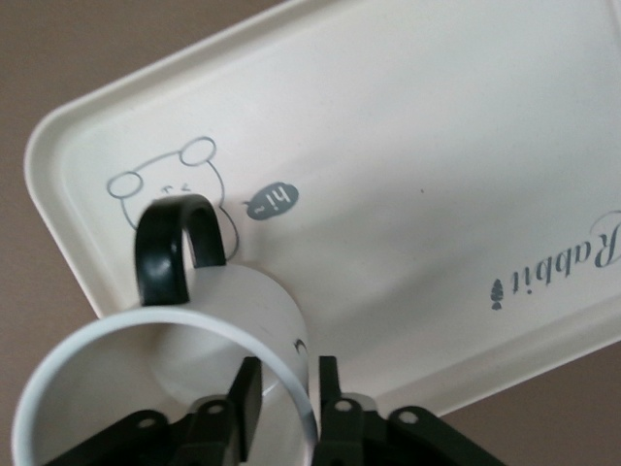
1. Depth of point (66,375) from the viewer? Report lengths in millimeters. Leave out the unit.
121
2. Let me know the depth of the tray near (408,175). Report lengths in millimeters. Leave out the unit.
197
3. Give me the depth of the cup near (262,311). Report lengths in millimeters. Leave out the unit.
145
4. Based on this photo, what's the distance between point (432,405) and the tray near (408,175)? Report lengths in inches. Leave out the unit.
5.1
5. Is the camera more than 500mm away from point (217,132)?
no
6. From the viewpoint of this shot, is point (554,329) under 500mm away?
yes
